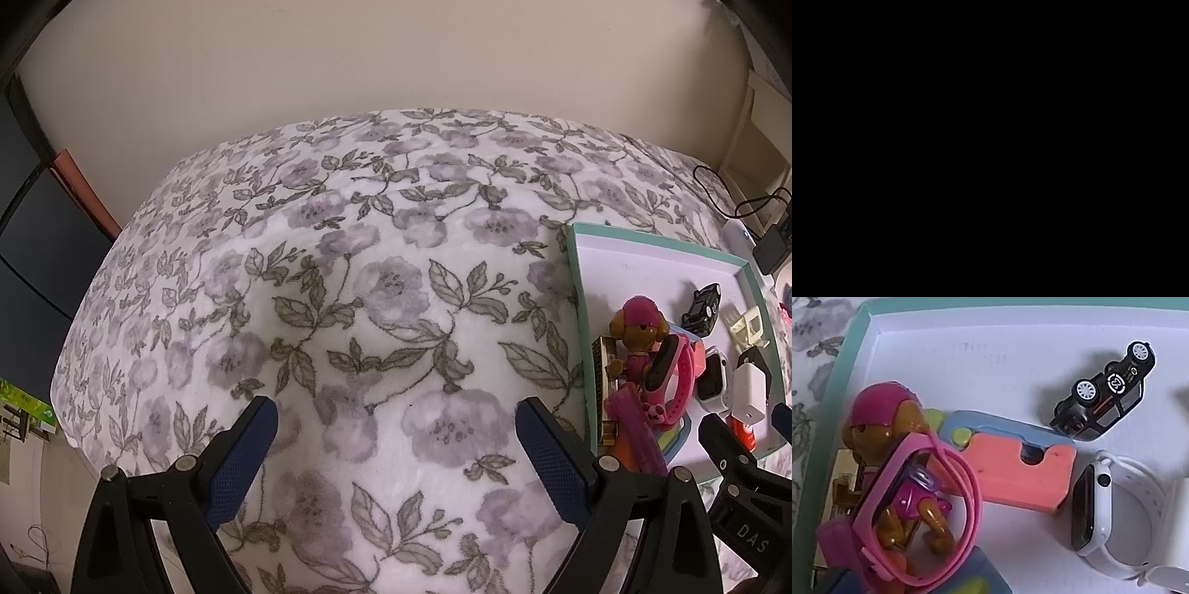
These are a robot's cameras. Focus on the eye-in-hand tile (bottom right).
(1) Is the black toy car at (1105, 390) more than 1 cm in width? Answer yes or no.
Solution: Yes
(2) what depth is the coral block at (1020, 468) at
Report lengths in cm. Just the number.
Solution: 19.1
(3) Need the farther of the white smartwatch at (1105, 508) and the black toy car at (1105, 390) from the camera.
Solution: black toy car
